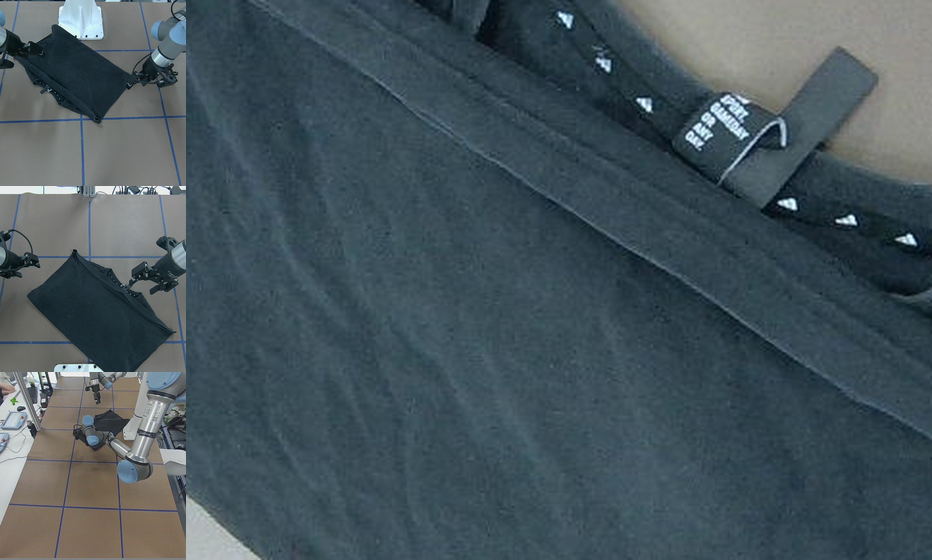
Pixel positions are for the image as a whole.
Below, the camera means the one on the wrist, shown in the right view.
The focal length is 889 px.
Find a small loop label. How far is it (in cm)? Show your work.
Location: (769, 122)
Endpoints: (700, 171), (762, 109)
Apparent span = √((762 - 700)² + (171 - 109)²) = 88 px
Real span ≈ 3.0 cm
Distance = focal length × real span / apparent span = 889 × 3.0 / 88 = 30.3 cm
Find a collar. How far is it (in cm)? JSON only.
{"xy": [866, 239], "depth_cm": 28.6}
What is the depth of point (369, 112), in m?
0.35
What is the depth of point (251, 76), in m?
0.37
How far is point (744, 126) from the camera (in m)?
0.28
